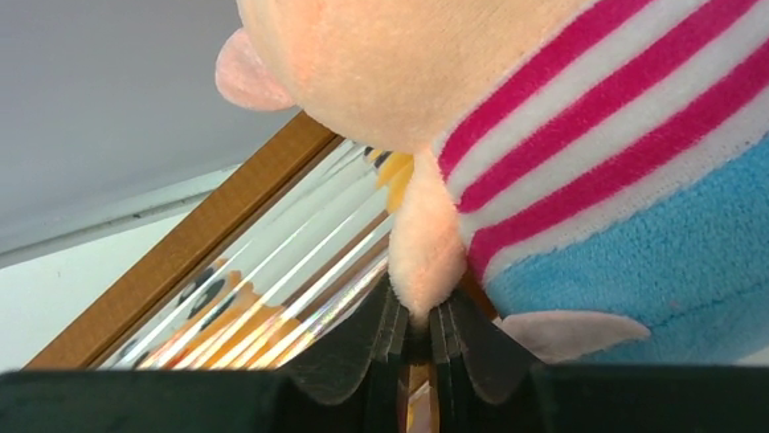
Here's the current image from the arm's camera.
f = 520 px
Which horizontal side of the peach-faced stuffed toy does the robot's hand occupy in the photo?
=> left
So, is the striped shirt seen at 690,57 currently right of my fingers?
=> Yes.
